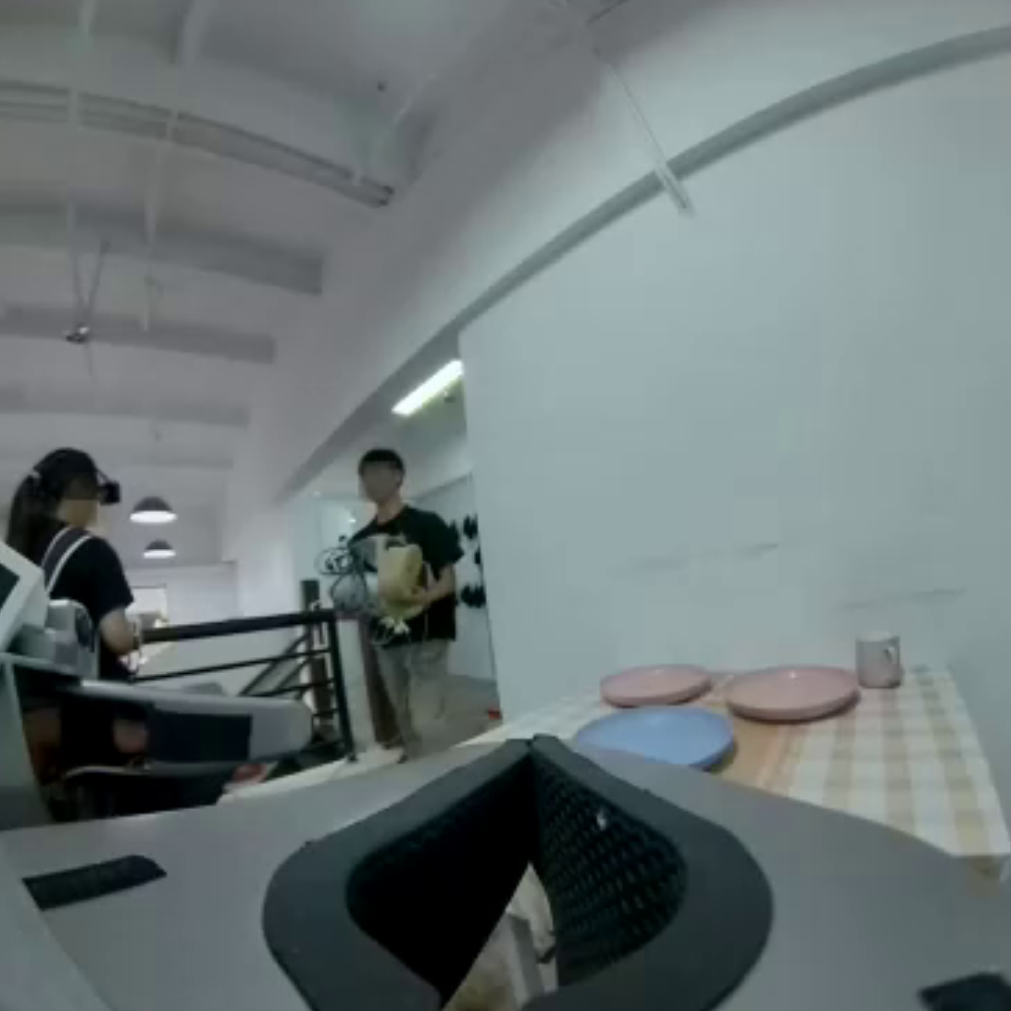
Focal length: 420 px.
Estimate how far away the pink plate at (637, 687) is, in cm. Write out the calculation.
True span ≈ 24.6 cm
Edges: (601, 690), (709, 681)
Apparent span = √((709 − 601)² + (690 − 681)²) = 108 px
Distance from the camera = focal length × true span ÷ apparent span = 420 × 24.6 ÷ 108 = 95.7 cm
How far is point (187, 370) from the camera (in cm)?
358.0
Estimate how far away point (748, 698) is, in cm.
71.3
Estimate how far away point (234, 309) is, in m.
3.14
